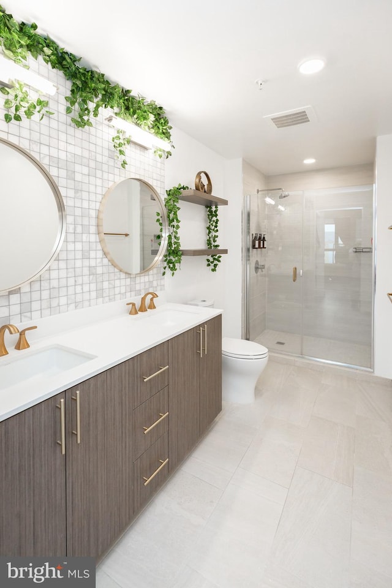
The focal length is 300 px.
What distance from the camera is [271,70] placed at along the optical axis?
1804 millimetres

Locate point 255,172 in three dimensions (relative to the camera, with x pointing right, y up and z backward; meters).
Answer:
(0.77, 1.58, -3.96)

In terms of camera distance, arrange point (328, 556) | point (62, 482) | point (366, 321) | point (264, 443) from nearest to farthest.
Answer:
point (62, 482)
point (328, 556)
point (264, 443)
point (366, 321)

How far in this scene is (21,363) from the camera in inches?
52.6

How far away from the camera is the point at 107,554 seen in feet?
4.35

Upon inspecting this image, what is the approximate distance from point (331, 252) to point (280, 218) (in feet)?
2.50

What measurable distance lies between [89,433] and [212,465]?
3.34ft

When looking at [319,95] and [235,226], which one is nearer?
[319,95]

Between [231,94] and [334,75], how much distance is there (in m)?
0.64

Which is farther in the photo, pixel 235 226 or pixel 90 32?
pixel 235 226

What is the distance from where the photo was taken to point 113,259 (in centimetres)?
198

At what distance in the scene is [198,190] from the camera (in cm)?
268

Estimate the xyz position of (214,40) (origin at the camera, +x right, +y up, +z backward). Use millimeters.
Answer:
(93, 1301, -1559)

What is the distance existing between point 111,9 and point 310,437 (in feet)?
8.88

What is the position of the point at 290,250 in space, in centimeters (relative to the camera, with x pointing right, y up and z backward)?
(121, 56, -387)

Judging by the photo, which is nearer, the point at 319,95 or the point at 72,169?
the point at 72,169

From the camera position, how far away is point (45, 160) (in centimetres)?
156

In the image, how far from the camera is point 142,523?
1477 millimetres

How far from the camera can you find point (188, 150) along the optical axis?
2793mm

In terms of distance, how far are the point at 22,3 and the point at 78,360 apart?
61.7 inches

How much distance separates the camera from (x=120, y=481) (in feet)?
4.34

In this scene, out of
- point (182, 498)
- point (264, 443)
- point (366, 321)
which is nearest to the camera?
point (182, 498)

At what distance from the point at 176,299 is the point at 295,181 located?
2.76m
